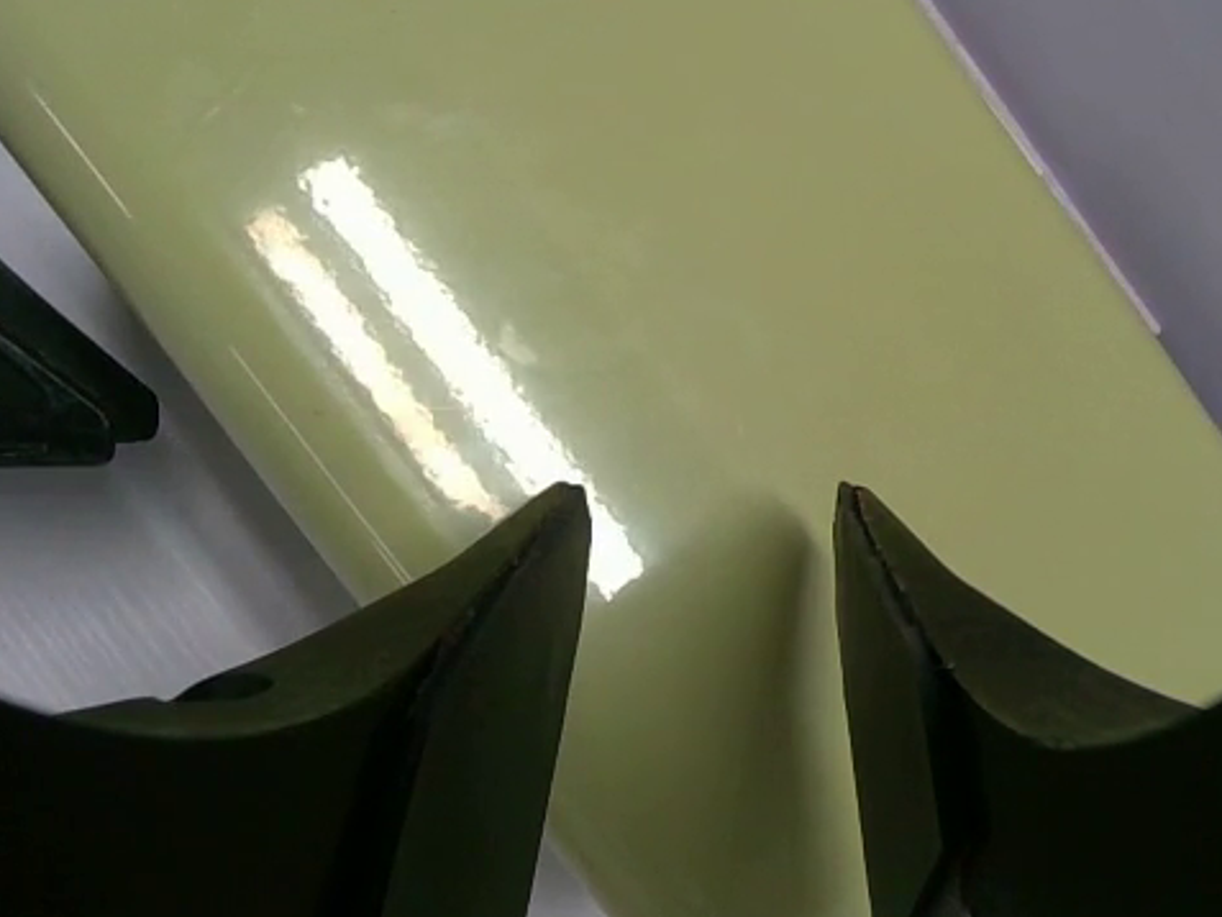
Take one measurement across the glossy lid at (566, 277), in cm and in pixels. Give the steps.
Actual size ≈ 14.2 cm
Edges: (277, 489), (924, 16)
Size in pixels = sqrt((924 - 277)^2 + (489 - 16)^2) = 801 px
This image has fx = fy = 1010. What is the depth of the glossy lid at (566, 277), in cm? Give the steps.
Distance = focal length * actual size / size in pixels = 1010 * 14.2 / 801 = 17.9 cm
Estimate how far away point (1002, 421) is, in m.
0.181
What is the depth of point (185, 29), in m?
0.147
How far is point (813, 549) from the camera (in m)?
0.166
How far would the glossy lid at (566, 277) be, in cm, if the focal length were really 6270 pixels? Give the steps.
Distance = focal length * actual size / size in pixels = 6270 * 14.2 / 801 = 111.2 cm
